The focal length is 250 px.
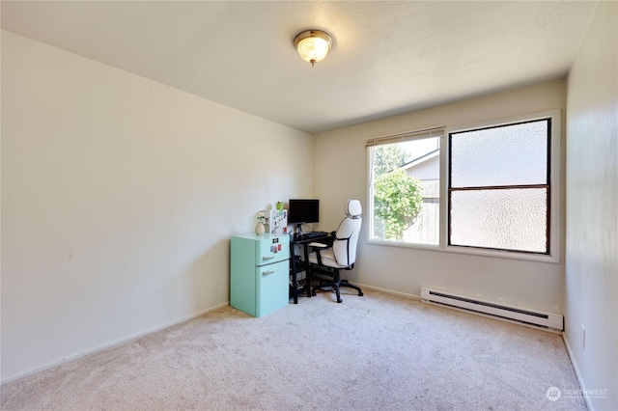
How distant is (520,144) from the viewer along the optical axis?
8.63 ft

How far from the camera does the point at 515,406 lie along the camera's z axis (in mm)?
1544

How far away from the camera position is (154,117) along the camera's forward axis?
2453 mm

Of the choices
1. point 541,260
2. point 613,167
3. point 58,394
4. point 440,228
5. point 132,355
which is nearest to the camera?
point 613,167

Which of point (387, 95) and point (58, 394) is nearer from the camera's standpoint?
point (58, 394)

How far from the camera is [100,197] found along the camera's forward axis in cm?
214

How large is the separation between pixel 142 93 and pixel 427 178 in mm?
3275

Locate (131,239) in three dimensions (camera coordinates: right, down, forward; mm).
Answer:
(-1620, 313, 2309)

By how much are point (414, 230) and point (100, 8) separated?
11.7 ft

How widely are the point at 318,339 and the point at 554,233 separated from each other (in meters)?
2.46

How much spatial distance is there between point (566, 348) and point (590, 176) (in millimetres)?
1548

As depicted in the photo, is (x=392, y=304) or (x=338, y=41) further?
(x=392, y=304)

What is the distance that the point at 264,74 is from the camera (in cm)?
231

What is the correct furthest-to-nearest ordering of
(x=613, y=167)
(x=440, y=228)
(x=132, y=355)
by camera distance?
(x=440, y=228) → (x=132, y=355) → (x=613, y=167)

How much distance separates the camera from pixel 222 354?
208cm

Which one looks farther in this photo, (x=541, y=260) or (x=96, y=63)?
(x=541, y=260)

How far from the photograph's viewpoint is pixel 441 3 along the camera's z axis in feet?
4.82

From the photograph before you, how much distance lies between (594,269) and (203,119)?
346cm

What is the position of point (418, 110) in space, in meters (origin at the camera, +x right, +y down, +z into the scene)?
(1.39, -1.21, 3.21)

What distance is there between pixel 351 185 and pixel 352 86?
5.36ft

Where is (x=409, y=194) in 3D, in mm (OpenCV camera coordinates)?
(1353, -149, 3385)

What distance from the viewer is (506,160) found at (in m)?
2.71

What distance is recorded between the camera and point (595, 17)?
1522 mm
